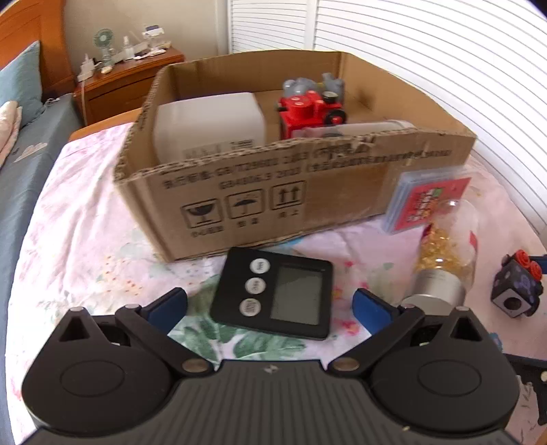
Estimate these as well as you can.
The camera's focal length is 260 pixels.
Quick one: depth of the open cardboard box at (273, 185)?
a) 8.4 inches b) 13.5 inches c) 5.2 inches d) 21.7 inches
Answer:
c) 5.2 inches
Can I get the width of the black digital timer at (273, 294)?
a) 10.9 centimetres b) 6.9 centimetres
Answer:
b) 6.9 centimetres
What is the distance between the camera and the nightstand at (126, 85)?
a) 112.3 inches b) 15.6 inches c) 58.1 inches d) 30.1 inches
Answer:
d) 30.1 inches
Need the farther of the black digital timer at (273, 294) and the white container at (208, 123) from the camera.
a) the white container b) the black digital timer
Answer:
a) the white container
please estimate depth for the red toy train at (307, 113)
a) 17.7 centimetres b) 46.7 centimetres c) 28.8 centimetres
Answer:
a) 17.7 centimetres
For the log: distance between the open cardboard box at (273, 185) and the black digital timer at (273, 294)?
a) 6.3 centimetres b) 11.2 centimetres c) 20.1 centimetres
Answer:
a) 6.3 centimetres
